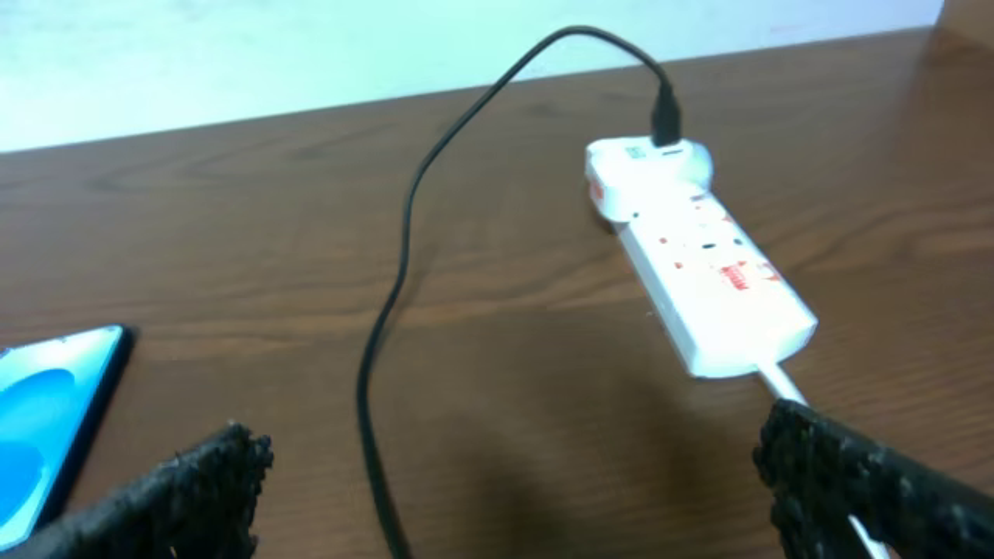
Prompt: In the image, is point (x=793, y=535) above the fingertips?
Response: no

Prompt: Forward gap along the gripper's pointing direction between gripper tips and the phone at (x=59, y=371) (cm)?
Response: 16 centimeters

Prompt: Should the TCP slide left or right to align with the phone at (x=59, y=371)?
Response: left

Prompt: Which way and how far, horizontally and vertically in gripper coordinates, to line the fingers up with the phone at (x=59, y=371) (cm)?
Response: left 25 centimeters, then down 10 centimeters

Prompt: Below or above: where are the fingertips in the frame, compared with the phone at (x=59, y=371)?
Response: below

